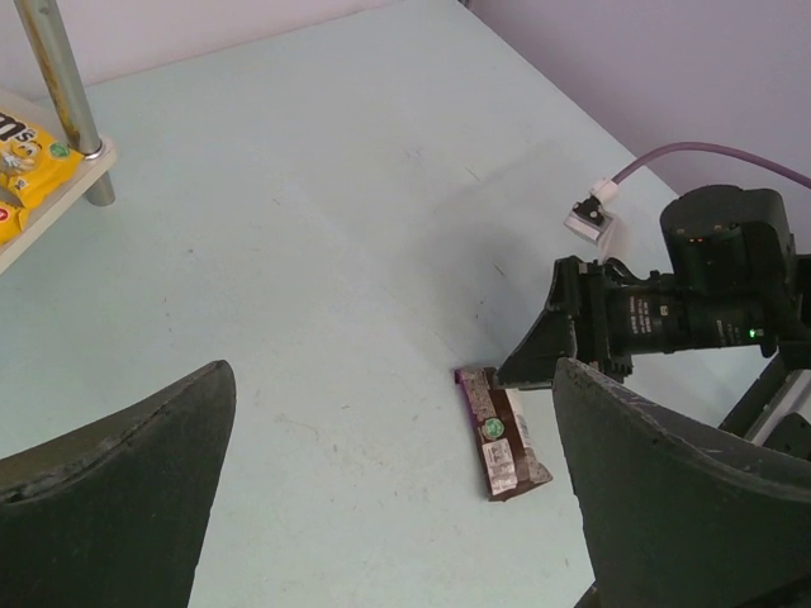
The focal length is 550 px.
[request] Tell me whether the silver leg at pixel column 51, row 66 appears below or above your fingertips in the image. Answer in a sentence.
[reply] The silver leg at pixel column 51, row 66 appears above the fingertips in the image.
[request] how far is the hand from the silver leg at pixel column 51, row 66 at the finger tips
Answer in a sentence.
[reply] Distance is 40.2 centimetres.
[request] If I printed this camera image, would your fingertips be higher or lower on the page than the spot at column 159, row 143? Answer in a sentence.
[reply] In the camera image, the fingertips appear lower than the spot at column 159, row 143.
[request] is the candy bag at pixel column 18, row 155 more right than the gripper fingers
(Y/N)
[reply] N
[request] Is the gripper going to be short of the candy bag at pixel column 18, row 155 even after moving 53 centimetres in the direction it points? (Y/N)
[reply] N
